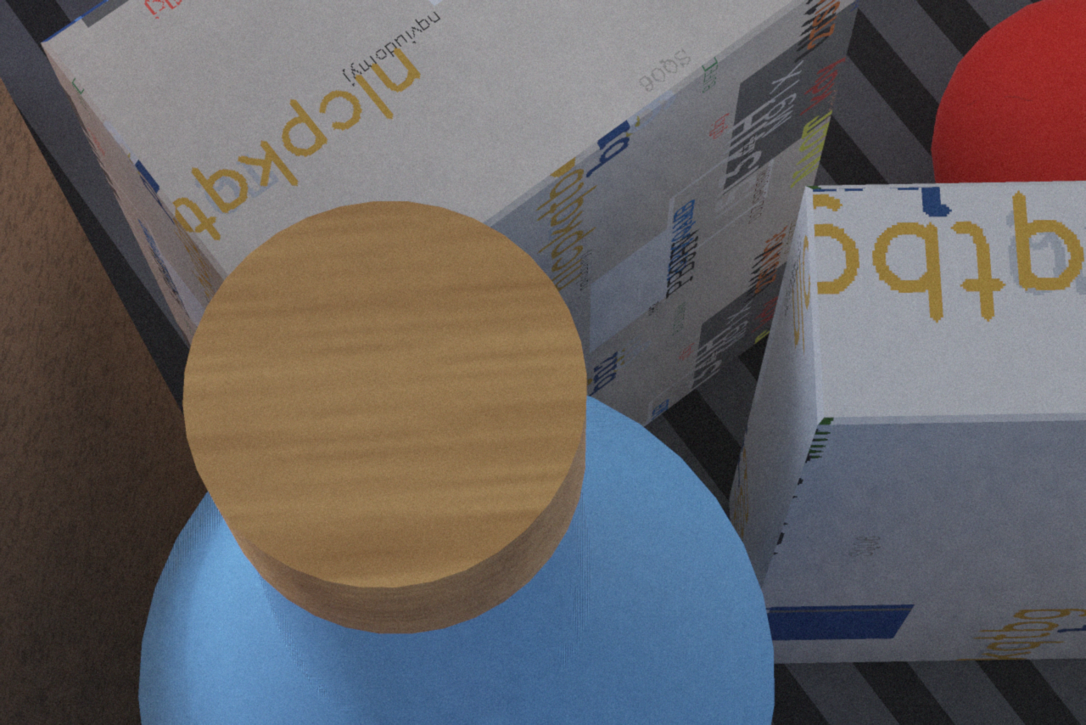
**Find the depth of point 333,355. Give it in inches.**
roughly 7.1 in

**distance camera point 997,110
Give it in inches.**
roughly 18.0 in

**What is the distance between the camera and point 786,462? Give it in inches.**
roughly 14.2 in

**Does point 1072,173 appear deeper in the image than point 781,429? (Y/N)**
Y

